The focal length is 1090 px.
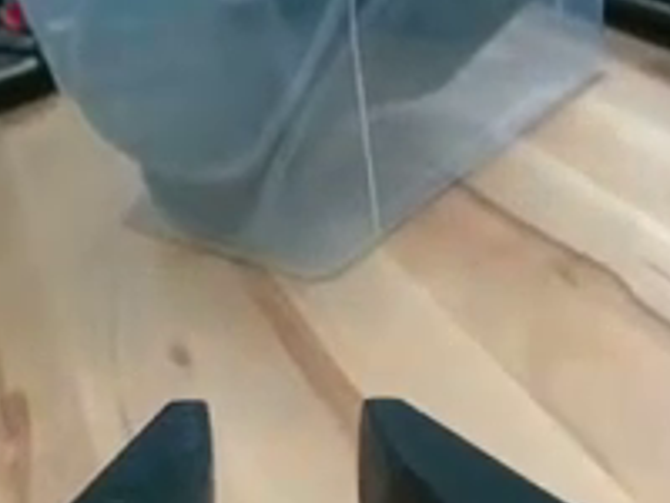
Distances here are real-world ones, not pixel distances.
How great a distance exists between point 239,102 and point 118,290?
4.55 inches

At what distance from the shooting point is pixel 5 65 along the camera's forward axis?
0.717m

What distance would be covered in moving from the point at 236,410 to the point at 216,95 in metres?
0.117

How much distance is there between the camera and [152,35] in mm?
401

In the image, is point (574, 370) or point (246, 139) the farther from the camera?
point (246, 139)

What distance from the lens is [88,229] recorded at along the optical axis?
1.730 feet

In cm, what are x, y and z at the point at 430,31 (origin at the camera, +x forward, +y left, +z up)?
(43.8, -3.6, 8.6)

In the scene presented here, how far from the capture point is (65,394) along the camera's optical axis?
40.6 centimetres

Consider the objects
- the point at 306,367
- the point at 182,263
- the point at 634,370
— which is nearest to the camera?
the point at 634,370

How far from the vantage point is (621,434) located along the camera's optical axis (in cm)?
32.4

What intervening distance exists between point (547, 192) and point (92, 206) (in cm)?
23.0

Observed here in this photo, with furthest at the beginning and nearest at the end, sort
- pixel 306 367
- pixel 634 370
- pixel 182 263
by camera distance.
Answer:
pixel 182 263 → pixel 306 367 → pixel 634 370

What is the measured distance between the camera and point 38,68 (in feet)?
2.337

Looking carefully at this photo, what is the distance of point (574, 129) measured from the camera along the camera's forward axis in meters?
0.501

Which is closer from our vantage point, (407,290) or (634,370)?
(634,370)

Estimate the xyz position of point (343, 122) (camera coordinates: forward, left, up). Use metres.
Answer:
(0.416, -0.002, 0.049)

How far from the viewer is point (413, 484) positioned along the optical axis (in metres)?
0.093

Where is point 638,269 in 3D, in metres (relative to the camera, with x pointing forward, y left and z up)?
(0.395, -0.104, -0.007)

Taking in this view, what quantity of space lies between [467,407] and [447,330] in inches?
1.75

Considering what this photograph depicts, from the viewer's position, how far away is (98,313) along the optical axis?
0.451 meters

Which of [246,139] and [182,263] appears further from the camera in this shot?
[182,263]

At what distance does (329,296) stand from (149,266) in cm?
9.8

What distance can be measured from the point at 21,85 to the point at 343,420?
0.447 m
